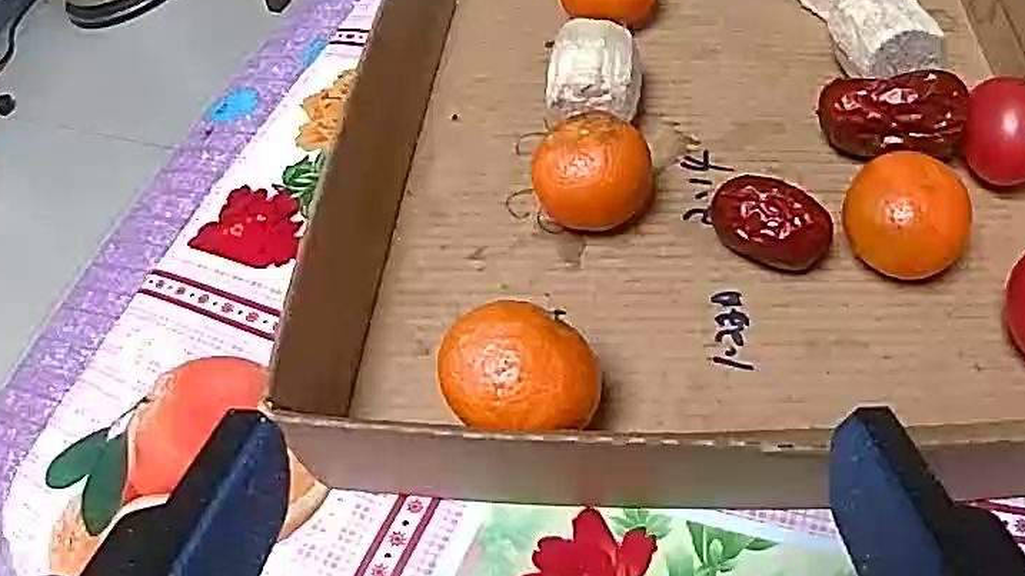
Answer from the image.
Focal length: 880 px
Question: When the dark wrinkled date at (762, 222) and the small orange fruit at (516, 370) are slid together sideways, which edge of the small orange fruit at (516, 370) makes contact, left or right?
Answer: Right.

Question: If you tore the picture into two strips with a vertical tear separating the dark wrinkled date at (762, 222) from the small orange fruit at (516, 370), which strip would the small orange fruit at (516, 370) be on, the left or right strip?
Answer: Left.

